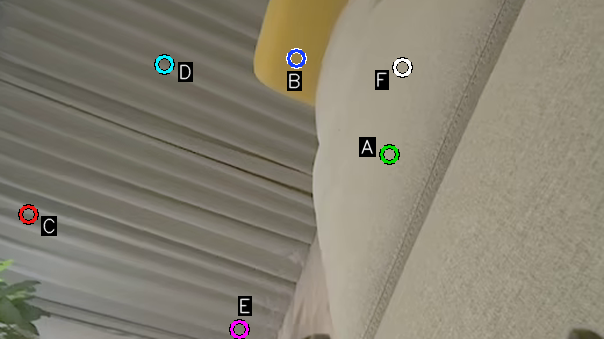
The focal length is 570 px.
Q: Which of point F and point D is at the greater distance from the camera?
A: Point D.
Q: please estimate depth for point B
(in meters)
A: About 2.95 meters.
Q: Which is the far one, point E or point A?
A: Point E.
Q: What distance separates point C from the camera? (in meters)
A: About 4.02 meters.
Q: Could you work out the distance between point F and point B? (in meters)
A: About 2.21 meters.
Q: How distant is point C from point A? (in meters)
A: About 3.79 meters.
